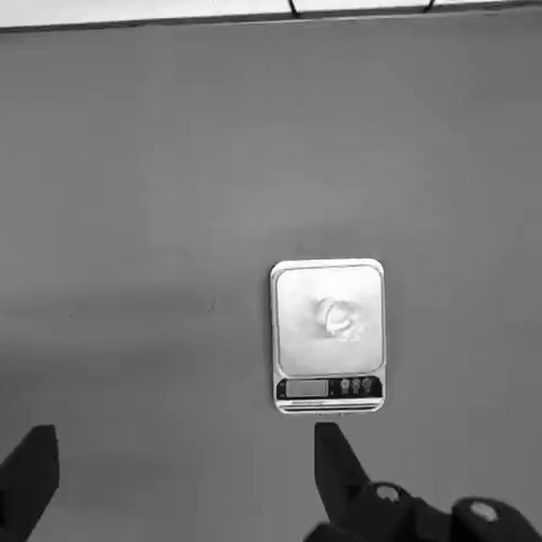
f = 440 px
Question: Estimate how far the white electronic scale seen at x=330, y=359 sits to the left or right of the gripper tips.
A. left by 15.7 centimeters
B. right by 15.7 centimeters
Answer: B

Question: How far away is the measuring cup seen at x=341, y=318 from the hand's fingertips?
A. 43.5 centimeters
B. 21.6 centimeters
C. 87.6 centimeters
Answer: A

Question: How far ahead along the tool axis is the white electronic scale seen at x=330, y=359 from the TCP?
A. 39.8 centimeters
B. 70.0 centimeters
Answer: A

